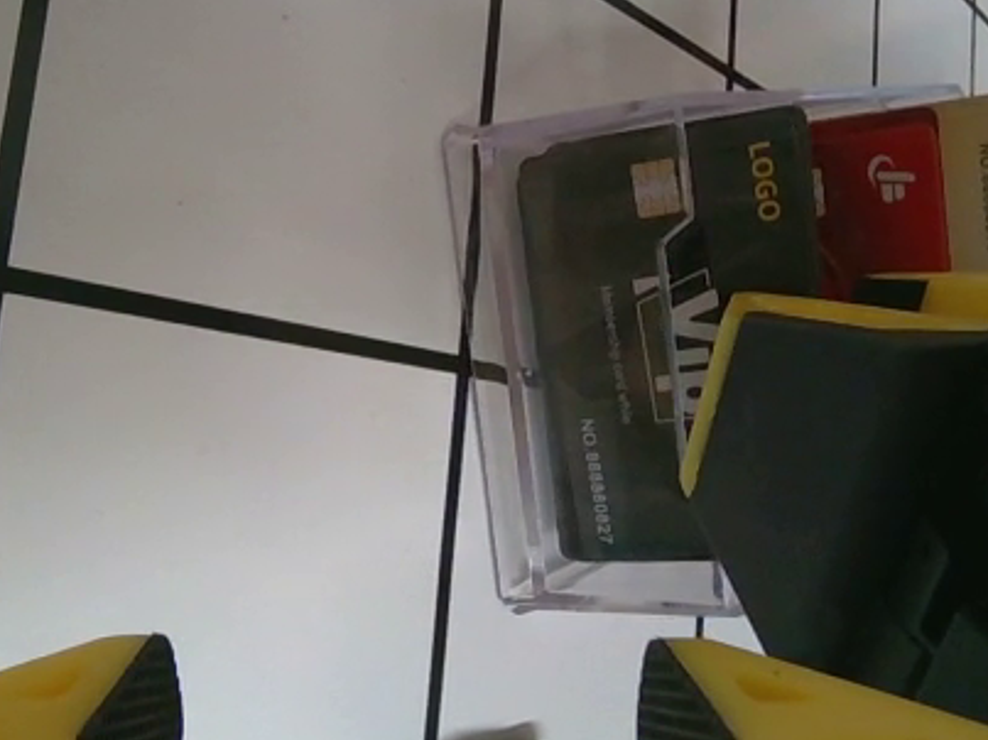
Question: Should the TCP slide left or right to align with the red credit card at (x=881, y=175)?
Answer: right

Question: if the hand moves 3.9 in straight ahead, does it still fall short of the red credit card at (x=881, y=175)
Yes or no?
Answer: Yes.

